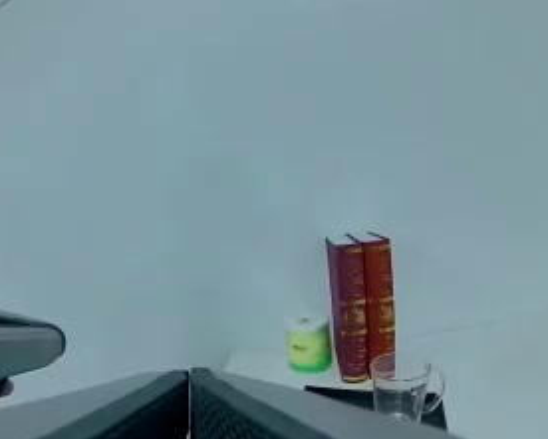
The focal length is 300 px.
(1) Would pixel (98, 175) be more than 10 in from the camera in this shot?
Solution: Yes.
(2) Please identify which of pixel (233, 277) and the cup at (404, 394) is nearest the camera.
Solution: The cup at (404, 394).
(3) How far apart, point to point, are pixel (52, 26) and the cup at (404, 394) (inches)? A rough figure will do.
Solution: 51 in.
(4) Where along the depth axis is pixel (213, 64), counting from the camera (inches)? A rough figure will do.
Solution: 28 in.
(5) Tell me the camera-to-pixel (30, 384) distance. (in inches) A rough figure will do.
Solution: 30 in.
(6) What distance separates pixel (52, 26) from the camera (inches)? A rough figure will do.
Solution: 28 in.
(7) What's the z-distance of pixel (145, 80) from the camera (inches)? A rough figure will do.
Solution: 28 in.
